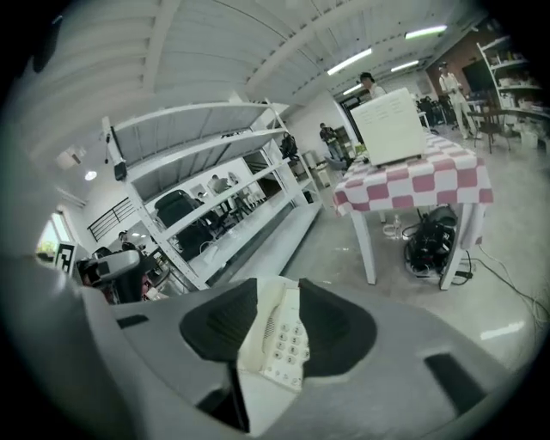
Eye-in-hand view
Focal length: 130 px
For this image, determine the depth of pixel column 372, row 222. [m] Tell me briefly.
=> It's about 1.30 m away.
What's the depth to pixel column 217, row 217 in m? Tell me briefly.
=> Close to 2.96 m.
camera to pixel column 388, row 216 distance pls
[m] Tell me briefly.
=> 1.18 m from the camera.
